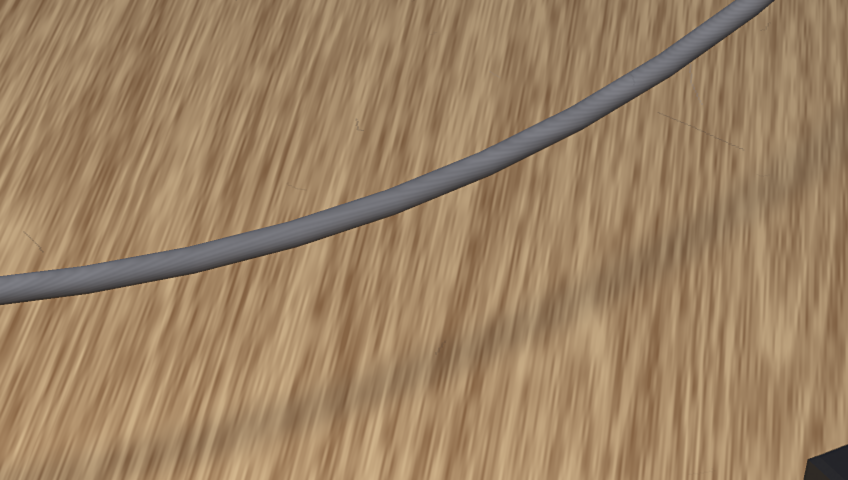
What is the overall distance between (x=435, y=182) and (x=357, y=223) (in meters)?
0.020

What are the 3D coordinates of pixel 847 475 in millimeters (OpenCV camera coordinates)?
(121, 68, 749)

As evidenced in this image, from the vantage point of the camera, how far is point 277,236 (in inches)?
20.85

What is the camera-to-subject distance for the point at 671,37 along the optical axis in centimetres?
97.4

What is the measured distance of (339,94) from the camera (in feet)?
3.031

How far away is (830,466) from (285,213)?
0.687 feet

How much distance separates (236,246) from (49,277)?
0.041 metres

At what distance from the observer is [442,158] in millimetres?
895

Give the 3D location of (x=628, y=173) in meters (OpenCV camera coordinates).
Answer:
(0.070, -0.023, 0.896)

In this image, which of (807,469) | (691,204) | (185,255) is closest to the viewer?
(185,255)

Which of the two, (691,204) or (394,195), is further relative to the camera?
(691,204)

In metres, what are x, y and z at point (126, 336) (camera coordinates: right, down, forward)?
(-0.091, 0.030, 0.801)

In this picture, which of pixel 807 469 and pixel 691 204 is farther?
pixel 691 204

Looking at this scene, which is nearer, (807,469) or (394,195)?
(394,195)

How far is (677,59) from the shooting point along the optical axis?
1.860 ft

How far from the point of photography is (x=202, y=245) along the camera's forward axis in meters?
0.523

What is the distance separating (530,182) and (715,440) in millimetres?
142

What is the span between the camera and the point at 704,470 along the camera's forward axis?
76.9cm

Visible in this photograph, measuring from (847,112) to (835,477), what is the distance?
8.85 inches

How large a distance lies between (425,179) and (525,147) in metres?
0.024

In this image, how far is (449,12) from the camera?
0.977 meters

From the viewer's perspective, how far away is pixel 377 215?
1.775ft

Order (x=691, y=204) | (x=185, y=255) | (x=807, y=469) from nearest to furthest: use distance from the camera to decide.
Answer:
(x=185, y=255) < (x=807, y=469) < (x=691, y=204)
